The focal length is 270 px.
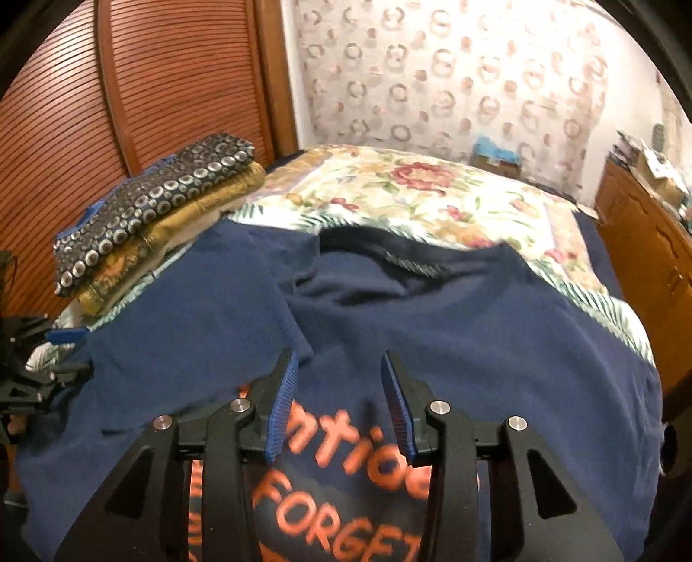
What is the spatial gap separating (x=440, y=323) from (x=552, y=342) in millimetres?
95

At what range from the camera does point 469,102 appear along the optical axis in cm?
130.7

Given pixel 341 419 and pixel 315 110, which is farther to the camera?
pixel 315 110

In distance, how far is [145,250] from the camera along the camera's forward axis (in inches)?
9.15

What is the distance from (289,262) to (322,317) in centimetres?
6.9

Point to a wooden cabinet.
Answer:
(649, 268)

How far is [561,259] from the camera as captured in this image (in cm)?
60.3

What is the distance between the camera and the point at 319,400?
14.5 centimetres

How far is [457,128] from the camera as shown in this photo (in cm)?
147.4

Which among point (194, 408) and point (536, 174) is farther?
point (536, 174)

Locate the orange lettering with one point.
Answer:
(326, 519)

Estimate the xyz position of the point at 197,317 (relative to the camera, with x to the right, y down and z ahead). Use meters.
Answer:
(-0.110, 0.023, 0.185)

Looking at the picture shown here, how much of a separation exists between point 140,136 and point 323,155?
82.1 cm

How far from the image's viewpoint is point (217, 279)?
207 mm

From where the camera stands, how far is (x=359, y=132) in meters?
1.829

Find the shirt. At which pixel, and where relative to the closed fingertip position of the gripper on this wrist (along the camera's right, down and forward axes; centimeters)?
(209,310), offset (-10.1, -1.9, 5.9)

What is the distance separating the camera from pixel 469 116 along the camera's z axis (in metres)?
1.378

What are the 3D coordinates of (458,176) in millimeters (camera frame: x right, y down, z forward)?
(518, -480, 1005)

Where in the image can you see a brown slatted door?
(152, 87)

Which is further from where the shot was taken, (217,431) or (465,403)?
(465,403)

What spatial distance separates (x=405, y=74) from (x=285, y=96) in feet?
3.050
